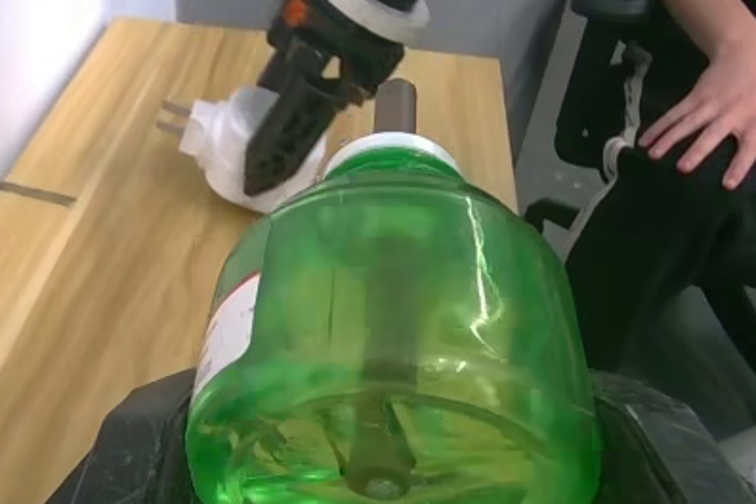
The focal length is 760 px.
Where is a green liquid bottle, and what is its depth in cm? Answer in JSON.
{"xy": [394, 367], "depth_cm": 6.7}
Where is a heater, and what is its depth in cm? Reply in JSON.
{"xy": [231, 136], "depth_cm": 35.6}
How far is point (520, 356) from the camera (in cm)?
7.1
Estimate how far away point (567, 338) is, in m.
0.08
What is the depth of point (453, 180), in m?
0.09
